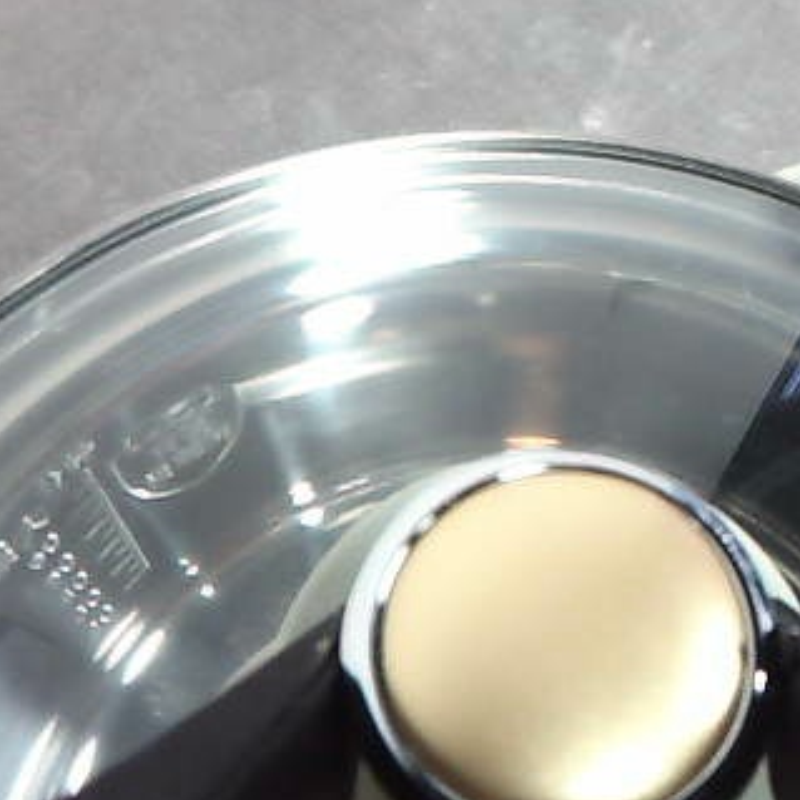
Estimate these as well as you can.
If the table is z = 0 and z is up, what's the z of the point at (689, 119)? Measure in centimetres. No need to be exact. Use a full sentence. Measured up from the table, the point at (689, 119) is at 0 cm.
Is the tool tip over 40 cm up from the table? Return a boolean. false
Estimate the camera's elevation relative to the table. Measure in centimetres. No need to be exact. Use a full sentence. The lens's height over the table is 31 cm.
